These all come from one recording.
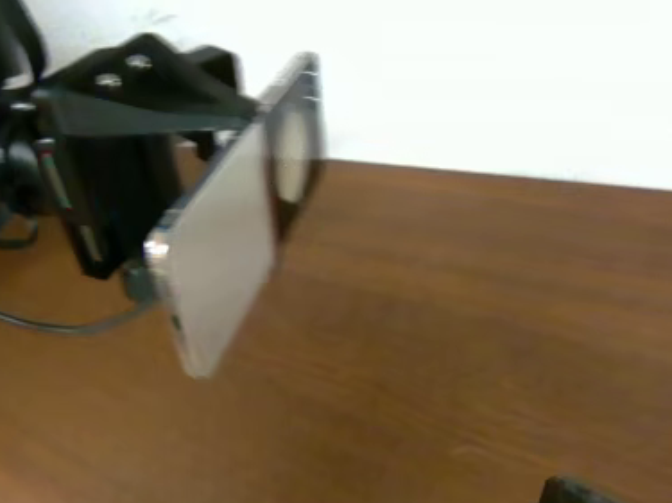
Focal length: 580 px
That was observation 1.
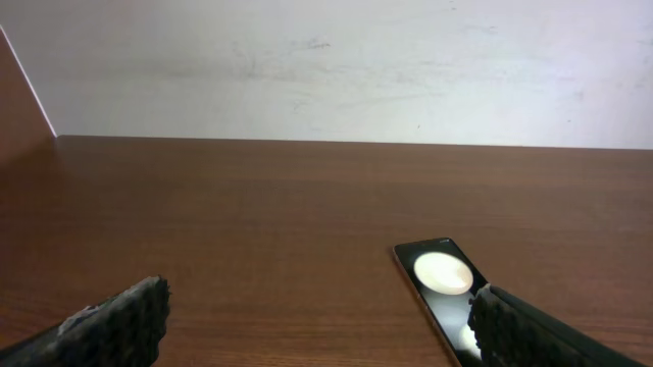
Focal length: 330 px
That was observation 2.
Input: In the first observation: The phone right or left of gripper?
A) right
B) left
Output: B) left
